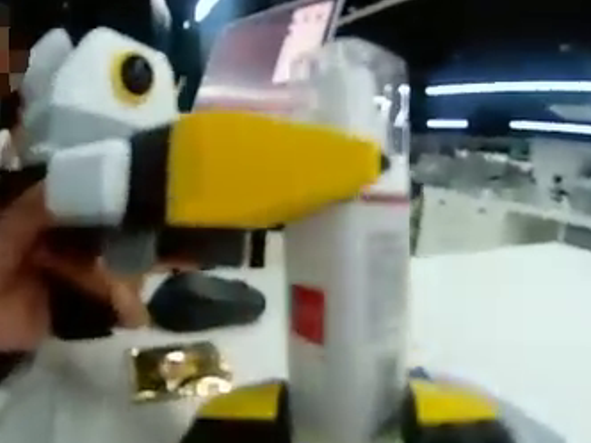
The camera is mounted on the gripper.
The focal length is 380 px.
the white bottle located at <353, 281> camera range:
3.6 in.
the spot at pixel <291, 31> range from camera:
23.5 in.
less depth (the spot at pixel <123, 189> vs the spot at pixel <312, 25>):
The spot at pixel <123, 189>.
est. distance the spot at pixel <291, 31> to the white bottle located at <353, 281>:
24.2 in.
